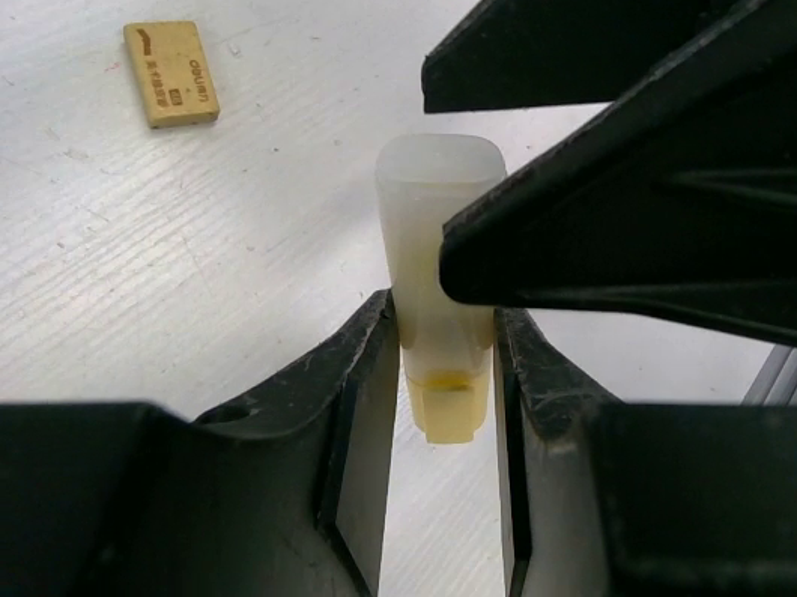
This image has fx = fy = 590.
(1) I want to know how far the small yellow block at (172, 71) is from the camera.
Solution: 7.5 inches.
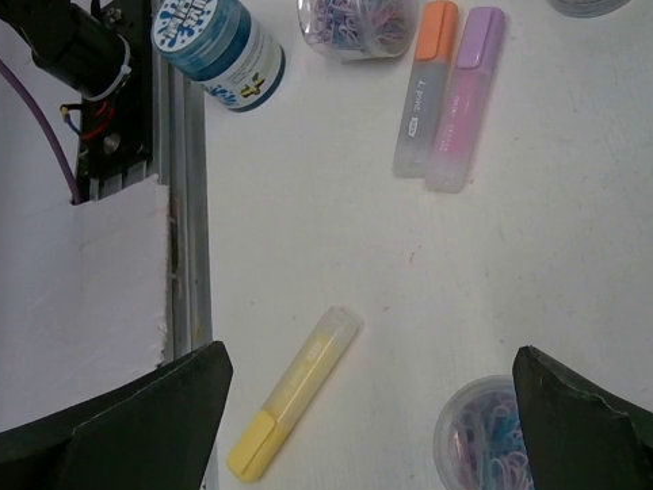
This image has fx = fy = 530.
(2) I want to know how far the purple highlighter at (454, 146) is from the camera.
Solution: 12.1 inches.
